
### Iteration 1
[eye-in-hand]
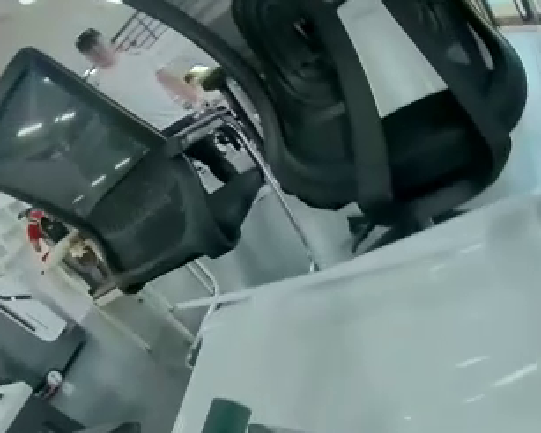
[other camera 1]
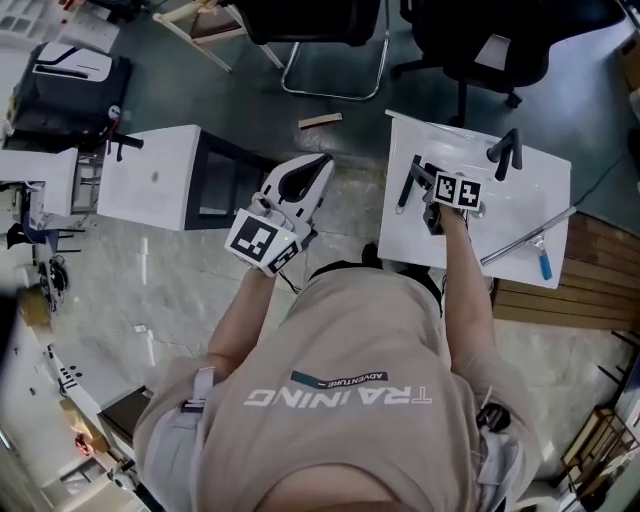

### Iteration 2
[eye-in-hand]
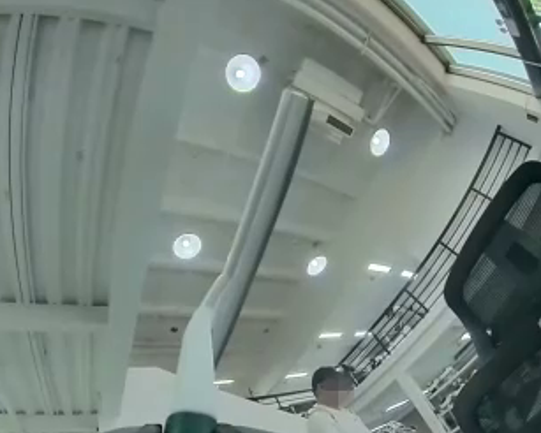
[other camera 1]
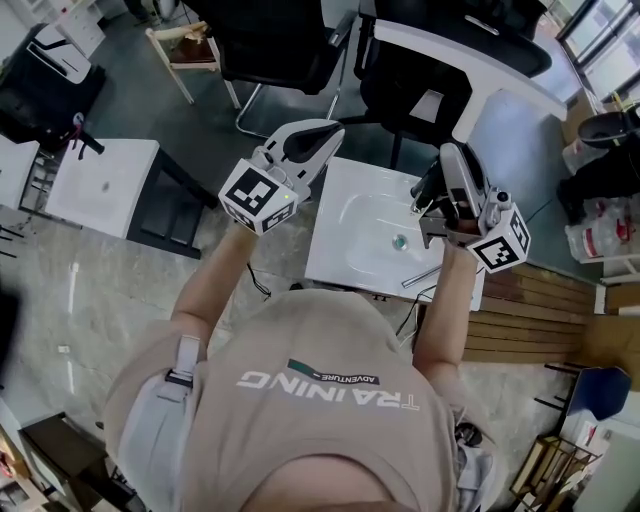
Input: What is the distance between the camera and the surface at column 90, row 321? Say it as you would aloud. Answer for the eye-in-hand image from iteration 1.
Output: two hundred twenty-six centimetres
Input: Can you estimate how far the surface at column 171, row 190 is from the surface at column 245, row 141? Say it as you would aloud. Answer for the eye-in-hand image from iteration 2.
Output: one hundred sixty-two centimetres
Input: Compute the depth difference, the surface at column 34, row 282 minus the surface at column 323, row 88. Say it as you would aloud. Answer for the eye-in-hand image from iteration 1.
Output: one hundred ninety-six centimetres
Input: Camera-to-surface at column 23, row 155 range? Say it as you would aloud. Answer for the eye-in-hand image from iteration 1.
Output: forty-seven centimetres
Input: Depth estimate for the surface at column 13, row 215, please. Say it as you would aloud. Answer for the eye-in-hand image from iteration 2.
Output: one hundred fourteen centimetres
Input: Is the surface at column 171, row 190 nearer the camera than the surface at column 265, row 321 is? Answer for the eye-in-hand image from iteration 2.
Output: yes
